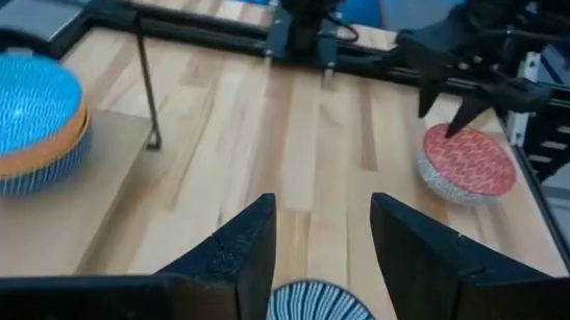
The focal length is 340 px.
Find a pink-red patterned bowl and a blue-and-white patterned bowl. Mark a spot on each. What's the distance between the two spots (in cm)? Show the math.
Pink-red patterned bowl: pixel (469, 163), depth ~ 47.2 cm
Blue-and-white patterned bowl: pixel (316, 312), depth ~ 29.3 cm
Offset in the image plane ~ 25.9 cm
Depth offset = 47.2 - 29.3 = 17.9 cm
Total distance = sqrt(offset in the image plane**2 + depth offset**2) = sqrt(25.9**2 + 17.9**2) = 31.5 cm
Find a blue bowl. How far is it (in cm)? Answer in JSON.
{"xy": [15, 105], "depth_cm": 27.5}
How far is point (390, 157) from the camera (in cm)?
50.0
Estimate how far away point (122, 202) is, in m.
0.38
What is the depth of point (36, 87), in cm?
28.7
